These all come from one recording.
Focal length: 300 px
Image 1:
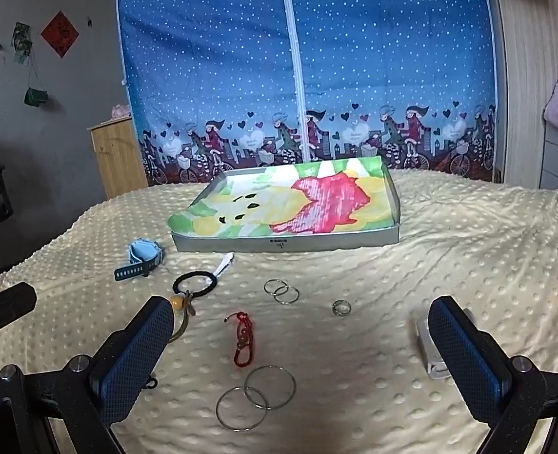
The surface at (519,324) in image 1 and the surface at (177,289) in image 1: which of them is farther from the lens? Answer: The surface at (177,289) in image 1
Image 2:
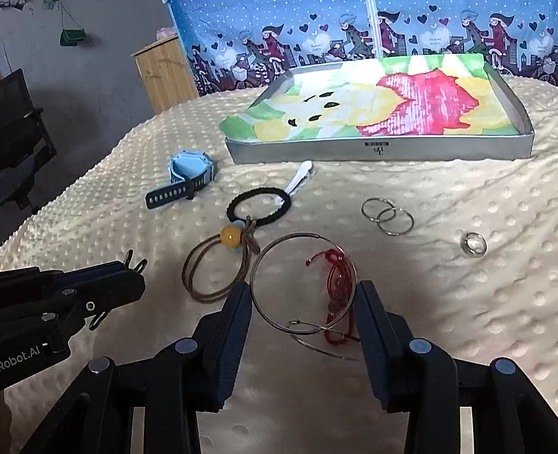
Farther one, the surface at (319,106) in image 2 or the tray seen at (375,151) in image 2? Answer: The surface at (319,106) in image 2
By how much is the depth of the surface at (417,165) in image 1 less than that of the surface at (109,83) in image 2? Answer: 0.892 m
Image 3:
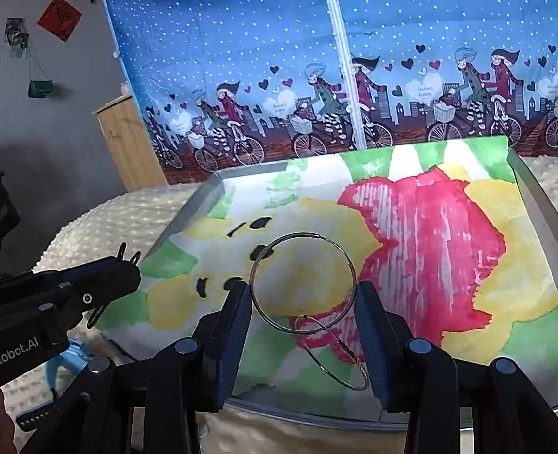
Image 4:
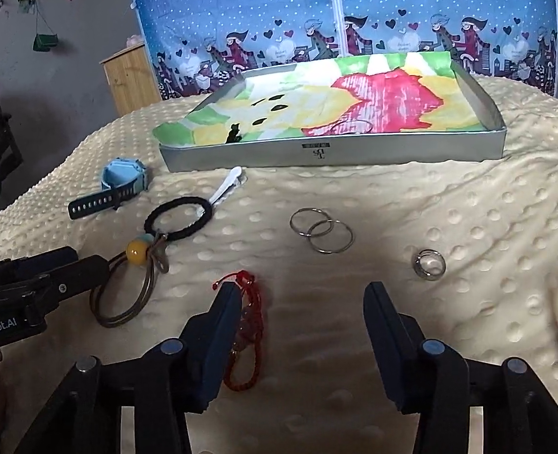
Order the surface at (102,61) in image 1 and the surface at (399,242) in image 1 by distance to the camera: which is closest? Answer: The surface at (399,242) in image 1
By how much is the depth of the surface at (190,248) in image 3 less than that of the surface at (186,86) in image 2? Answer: 1.046 m
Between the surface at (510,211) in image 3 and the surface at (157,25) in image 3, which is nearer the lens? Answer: The surface at (510,211) in image 3
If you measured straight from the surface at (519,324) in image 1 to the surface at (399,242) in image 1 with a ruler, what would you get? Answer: 0.196 m
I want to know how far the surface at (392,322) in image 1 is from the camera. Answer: 0.280 m
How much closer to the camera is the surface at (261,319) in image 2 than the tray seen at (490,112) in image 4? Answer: 0.036 m
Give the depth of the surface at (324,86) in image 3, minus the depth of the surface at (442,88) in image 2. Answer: 0.332 m
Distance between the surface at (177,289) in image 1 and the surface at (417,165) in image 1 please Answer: 0.918 m
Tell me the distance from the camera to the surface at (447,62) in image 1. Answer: 0.795 m
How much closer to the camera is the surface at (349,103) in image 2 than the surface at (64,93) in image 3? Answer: 1.225 m
